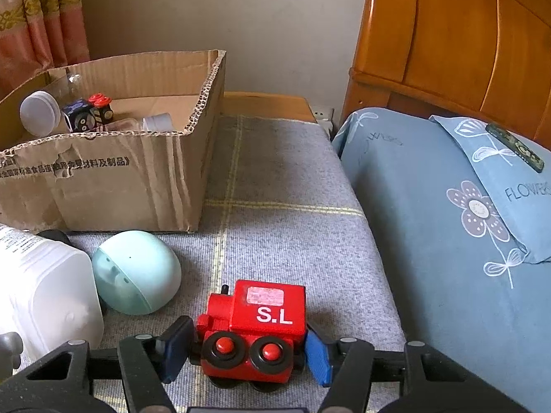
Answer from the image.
1. Pushing the white jar at (26, 283) from its left side in the image, would it travel toward the edge or the middle of the photo? Format: JSON
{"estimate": "the middle"}
2. Which has fewer pixel columns between it and the image's right edge: the red toy train at (252, 331) or the white jar at (26, 283)? Format: JSON
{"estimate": "the red toy train"}
